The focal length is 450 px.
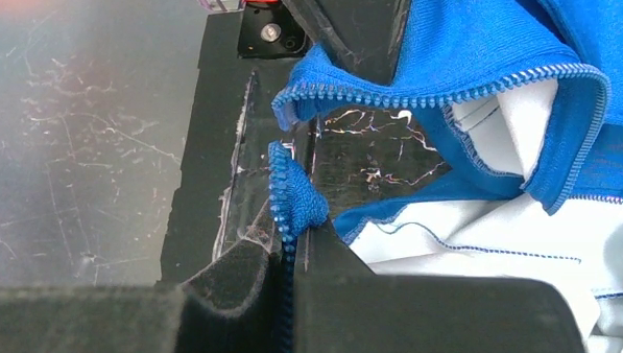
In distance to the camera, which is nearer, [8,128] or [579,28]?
[579,28]

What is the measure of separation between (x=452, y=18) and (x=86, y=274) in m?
0.398

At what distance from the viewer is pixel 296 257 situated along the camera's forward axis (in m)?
0.093

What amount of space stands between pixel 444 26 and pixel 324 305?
0.122 meters

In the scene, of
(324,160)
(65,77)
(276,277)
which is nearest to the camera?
(276,277)

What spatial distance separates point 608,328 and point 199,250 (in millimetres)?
302

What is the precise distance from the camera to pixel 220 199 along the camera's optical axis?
399 mm

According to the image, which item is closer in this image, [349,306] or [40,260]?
[349,306]

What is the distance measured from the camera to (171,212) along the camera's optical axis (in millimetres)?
409

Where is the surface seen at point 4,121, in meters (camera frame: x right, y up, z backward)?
(-0.342, 0.061, -0.505)

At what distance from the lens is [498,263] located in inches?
10.86

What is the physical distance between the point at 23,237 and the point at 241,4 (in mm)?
317

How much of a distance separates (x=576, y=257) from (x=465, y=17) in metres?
0.209

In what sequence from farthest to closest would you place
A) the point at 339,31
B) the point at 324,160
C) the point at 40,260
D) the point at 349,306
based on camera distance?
the point at 40,260 → the point at 324,160 → the point at 339,31 → the point at 349,306

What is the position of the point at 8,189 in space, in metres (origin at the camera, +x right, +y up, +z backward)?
(-0.314, -0.013, -0.473)

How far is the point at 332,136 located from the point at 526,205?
0.166 meters

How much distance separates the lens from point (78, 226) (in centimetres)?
43.4

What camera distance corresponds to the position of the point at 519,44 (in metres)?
0.124

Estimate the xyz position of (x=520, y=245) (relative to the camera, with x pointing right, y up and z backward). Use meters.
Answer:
(0.128, -0.042, -0.277)

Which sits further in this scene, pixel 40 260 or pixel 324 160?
pixel 40 260

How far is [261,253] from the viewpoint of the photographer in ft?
0.313

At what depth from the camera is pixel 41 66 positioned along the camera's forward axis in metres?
0.516

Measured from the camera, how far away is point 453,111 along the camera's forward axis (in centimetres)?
26.2
